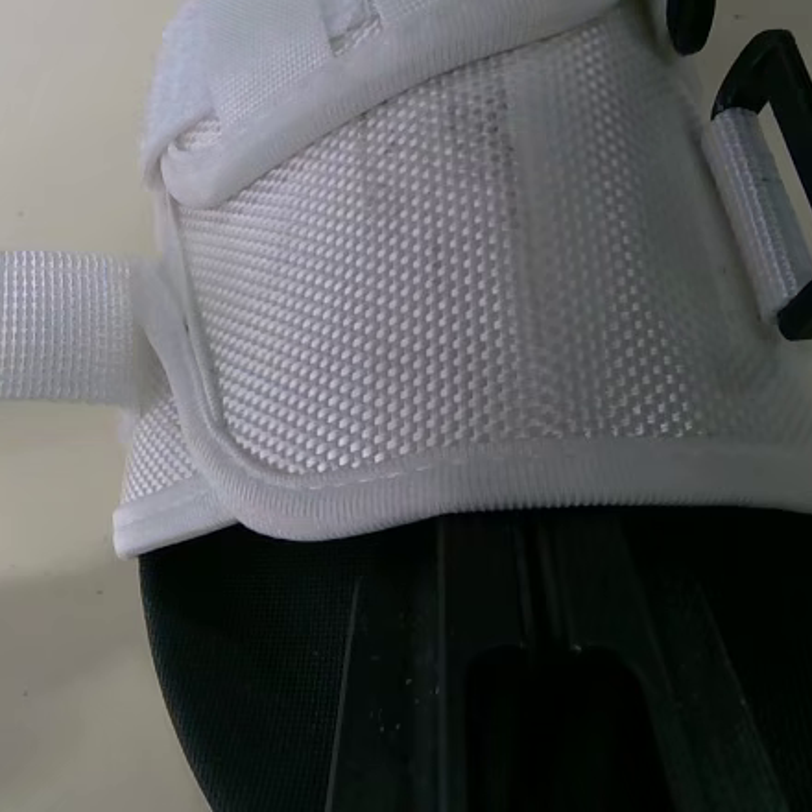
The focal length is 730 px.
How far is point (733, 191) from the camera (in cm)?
8.8
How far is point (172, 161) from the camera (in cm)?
10.3
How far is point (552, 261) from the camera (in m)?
0.076
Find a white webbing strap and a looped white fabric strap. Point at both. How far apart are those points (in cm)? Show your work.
White webbing strap: at (48, 333), depth ≈ 9.8 cm
Looped white fabric strap: at (774, 250), depth ≈ 8.6 cm
Gap across the image ≈ 9.4 cm
Depth gap = 9.8 - 8.6 = 1.2 cm
Straight-line distance = √(gap across the image² + depth gap²) = √(9.4² + 1.2²) = 9.5 cm
